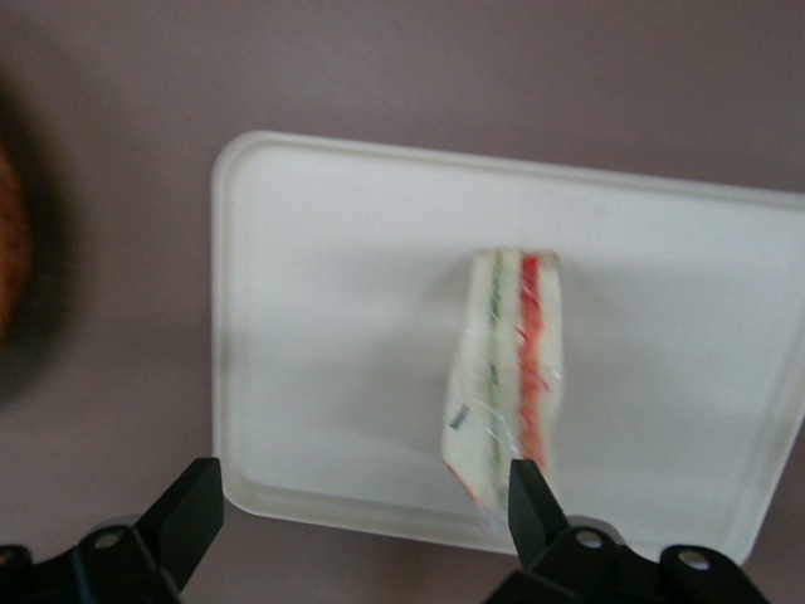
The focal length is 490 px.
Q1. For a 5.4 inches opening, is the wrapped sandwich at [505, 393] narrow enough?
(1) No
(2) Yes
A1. 2

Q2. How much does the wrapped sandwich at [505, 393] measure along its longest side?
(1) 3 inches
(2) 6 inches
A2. 2

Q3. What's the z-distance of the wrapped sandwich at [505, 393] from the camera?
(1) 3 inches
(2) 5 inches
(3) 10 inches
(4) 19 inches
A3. 3

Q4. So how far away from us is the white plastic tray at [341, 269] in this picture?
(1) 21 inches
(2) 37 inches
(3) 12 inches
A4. 3

